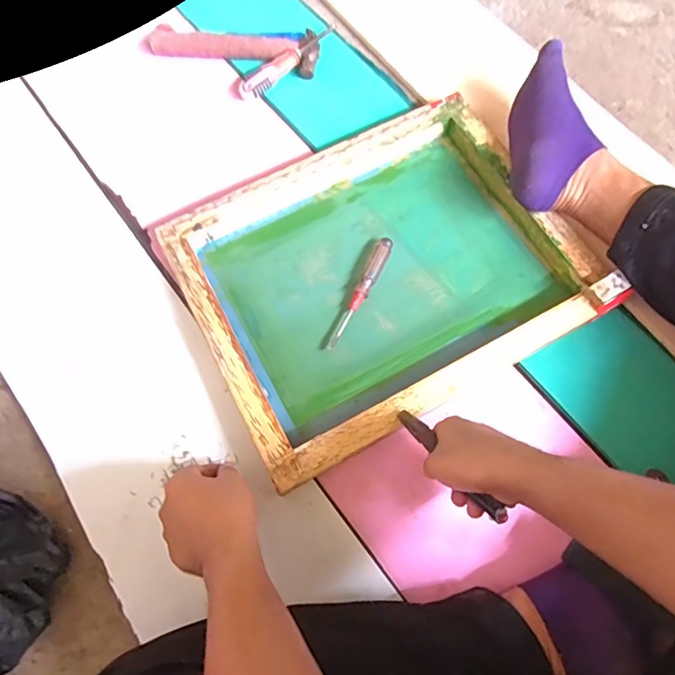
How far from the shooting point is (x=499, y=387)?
0.62m

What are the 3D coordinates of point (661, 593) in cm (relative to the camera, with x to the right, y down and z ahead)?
(22.1, 17.5, 35.3)

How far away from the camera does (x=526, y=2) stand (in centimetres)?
83.9

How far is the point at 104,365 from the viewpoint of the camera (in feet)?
2.14

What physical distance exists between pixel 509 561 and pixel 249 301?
1.384 ft

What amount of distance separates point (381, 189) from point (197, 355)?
12.99 inches

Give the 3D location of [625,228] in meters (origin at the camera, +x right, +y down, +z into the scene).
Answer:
(0.326, -0.124, 0.588)

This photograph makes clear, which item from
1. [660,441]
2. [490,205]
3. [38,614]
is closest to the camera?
[38,614]

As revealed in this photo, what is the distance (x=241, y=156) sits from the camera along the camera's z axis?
75.2 cm

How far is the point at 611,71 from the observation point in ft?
2.55

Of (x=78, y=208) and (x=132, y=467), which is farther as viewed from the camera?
(x=78, y=208)

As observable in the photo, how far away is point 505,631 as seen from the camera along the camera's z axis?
487mm

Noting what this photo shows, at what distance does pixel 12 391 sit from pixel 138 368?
15.0 cm

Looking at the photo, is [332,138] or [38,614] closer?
[38,614]

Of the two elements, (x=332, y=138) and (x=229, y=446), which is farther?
(x=332, y=138)

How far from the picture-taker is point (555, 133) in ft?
2.04

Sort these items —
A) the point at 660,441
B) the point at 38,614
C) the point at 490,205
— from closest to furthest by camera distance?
the point at 38,614 < the point at 660,441 < the point at 490,205

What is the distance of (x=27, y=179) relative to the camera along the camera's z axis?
0.73 metres

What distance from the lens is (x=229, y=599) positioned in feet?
1.33

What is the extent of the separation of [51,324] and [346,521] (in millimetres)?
447

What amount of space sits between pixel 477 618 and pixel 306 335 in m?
0.35

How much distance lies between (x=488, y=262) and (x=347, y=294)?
18.9 centimetres

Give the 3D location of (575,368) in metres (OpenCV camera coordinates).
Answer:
(0.283, 0.037, 0.616)
